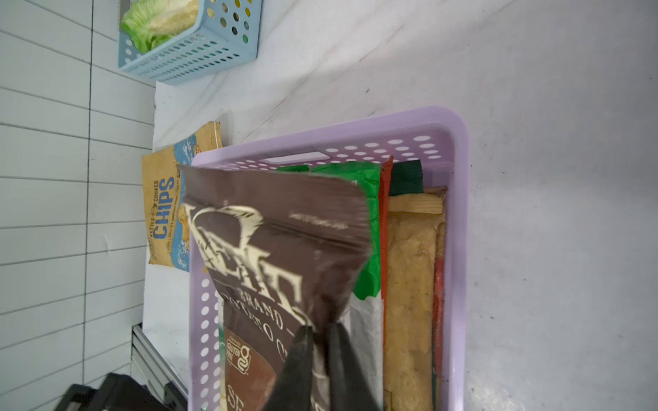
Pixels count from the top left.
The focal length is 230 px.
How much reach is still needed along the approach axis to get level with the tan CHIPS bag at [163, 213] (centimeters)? The tan CHIPS bag at [163, 213] is 31 cm ahead.
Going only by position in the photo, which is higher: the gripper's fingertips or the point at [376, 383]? In the photo, the gripper's fingertips appear higher than the point at [376, 383].
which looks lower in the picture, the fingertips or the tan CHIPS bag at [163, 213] In the picture, the fingertips appear lower than the tan CHIPS bag at [163, 213].
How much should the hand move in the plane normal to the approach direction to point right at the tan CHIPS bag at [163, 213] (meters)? The alignment correction needed for the tan CHIPS bag at [163, 213] in the gripper's own frame is 0.29 m left and 0.11 m down.
